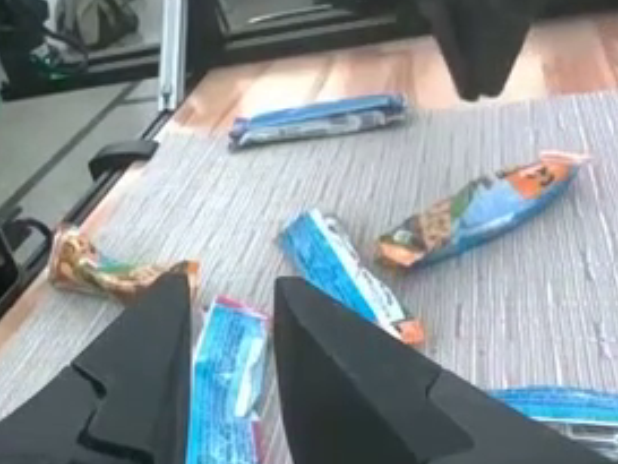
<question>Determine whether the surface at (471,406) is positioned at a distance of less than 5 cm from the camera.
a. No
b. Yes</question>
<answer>a.</answer>
